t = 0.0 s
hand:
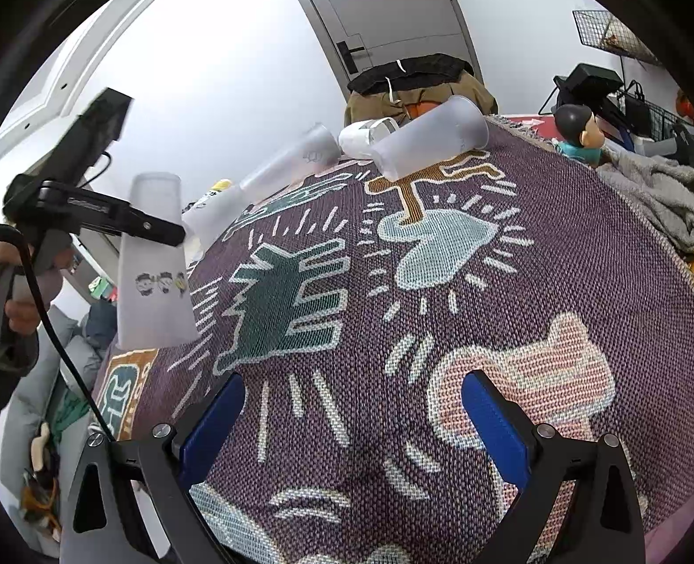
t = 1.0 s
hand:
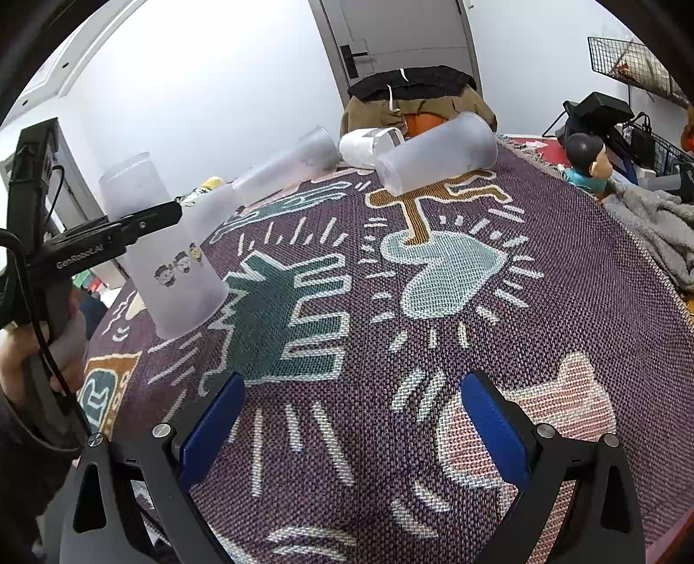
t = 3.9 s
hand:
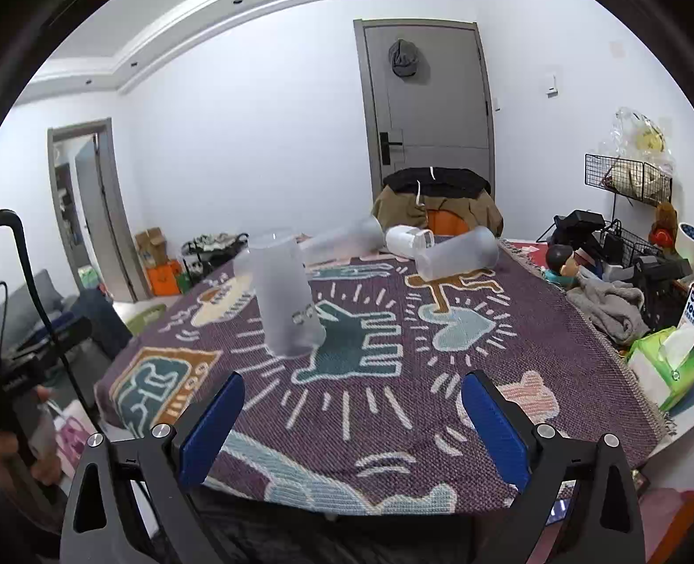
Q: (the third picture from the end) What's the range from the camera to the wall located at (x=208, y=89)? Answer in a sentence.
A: The range from the camera to the wall located at (x=208, y=89) is 1.344m.
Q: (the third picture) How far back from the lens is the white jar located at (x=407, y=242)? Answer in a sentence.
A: The distance between the lens and the white jar located at (x=407, y=242) is 0.548m.
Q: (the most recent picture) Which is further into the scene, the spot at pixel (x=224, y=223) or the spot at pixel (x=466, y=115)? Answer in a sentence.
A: Checking the spot at pixel (x=224, y=223) against the spot at pixel (x=466, y=115), the farther from the camera turns out to be the spot at pixel (x=224, y=223).
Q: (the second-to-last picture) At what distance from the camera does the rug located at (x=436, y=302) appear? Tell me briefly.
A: The depth of the rug located at (x=436, y=302) is 0.191m.
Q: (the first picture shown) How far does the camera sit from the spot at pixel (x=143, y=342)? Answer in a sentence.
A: From where the picture was taken, the spot at pixel (x=143, y=342) is about 0.179m away.
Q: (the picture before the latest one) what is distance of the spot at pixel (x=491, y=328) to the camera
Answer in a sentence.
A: The z-distance from the camera to the spot at pixel (x=491, y=328) is 0.160m.
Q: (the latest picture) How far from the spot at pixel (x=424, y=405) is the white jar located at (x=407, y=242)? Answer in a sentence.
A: The real-world distance between the white jar located at (x=407, y=242) and the spot at pixel (x=424, y=405) is approximately 0.370m.
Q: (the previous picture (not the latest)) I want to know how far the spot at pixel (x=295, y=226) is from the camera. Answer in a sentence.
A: From where the picture was taken, the spot at pixel (x=295, y=226) is about 0.338m away.
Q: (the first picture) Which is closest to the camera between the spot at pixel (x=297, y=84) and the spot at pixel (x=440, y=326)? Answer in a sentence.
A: Comparing how far the spot at pixel (x=297, y=84) and the spot at pixel (x=440, y=326) are from the camera, the nearer is the spot at pixel (x=440, y=326).
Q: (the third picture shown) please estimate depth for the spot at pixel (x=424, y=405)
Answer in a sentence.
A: The z-distance from the camera to the spot at pixel (x=424, y=405) is 0.243m.
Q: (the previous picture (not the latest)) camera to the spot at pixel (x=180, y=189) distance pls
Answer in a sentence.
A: The distance between the lens and the spot at pixel (x=180, y=189) is 1.864m.
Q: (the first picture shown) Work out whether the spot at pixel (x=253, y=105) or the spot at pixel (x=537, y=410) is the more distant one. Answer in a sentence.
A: Of the spot at pixel (x=253, y=105) and the spot at pixel (x=537, y=410), the one sitting further away is the spot at pixel (x=253, y=105).
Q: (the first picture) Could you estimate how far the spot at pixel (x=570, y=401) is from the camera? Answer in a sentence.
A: Along the camera's viewing axis, the spot at pixel (x=570, y=401) is 0.097m out.
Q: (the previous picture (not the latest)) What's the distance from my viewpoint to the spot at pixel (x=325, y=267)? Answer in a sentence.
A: The photo places the spot at pixel (x=325, y=267) at a depth of 0.258m.
